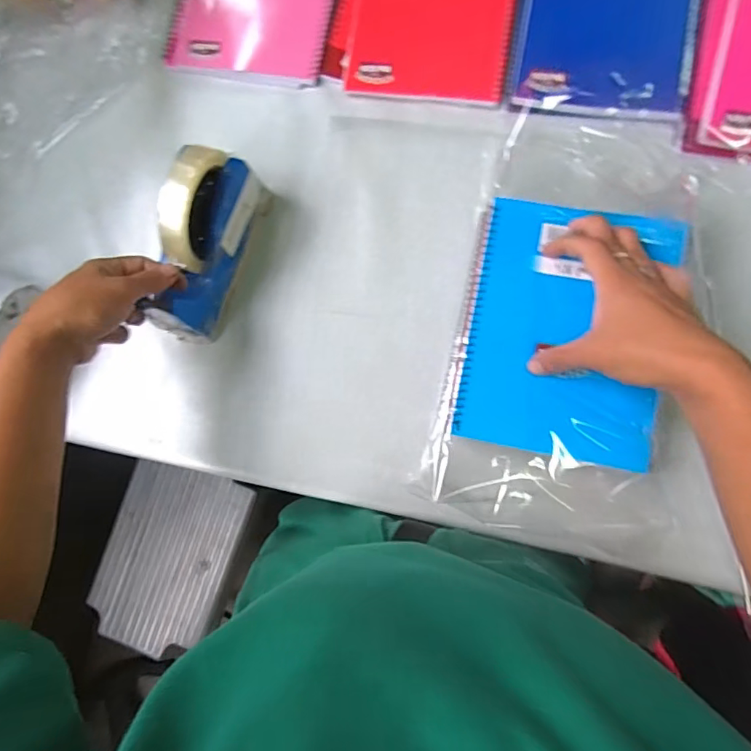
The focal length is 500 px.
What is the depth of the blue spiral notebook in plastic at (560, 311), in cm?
38.5
